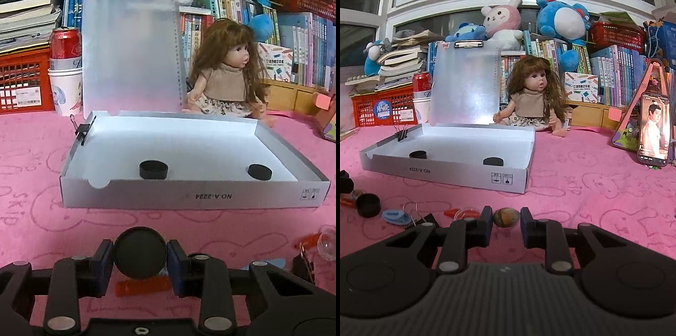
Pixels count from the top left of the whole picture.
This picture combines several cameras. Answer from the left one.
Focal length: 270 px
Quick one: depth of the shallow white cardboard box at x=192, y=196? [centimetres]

25.8 centimetres.

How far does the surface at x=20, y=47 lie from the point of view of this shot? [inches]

18.0 inches.

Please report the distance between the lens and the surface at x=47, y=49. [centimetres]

47.9 centimetres.

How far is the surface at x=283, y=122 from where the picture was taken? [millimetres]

631 millimetres.

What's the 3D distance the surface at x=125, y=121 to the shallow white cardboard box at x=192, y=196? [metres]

0.235 metres.

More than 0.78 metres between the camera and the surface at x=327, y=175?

No.

